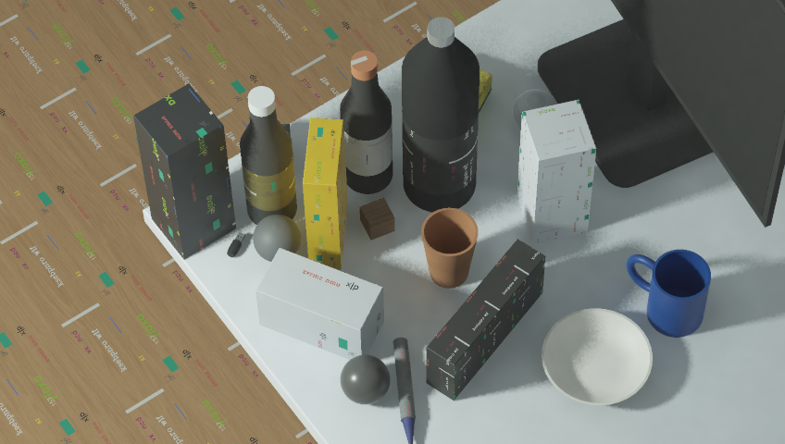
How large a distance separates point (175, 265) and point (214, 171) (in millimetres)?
958

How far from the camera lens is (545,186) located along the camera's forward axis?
9.245 ft

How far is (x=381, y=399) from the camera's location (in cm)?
281.3

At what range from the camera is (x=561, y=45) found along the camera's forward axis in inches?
120.53

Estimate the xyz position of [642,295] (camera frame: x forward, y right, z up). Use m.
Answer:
(2.882, 0.292, -0.086)

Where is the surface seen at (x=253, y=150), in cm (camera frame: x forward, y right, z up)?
(281.0, -15.9, 8.2)

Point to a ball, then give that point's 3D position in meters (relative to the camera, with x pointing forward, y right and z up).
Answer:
[365, 379], at (2.766, -0.031, -0.177)

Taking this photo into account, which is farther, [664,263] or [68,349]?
[68,349]

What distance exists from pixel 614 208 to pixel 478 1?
3.693 feet

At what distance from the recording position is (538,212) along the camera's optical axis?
2862 mm

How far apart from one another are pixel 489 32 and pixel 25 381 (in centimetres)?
99.0

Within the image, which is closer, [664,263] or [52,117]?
[664,263]

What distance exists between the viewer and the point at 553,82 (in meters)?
3.032

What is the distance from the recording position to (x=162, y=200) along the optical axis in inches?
112.20

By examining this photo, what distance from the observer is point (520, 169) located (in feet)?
9.490

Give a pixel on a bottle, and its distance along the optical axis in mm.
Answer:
[440,119], 2778 mm

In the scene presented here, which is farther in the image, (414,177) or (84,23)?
(84,23)

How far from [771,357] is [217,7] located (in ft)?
4.809

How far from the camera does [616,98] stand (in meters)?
3.018
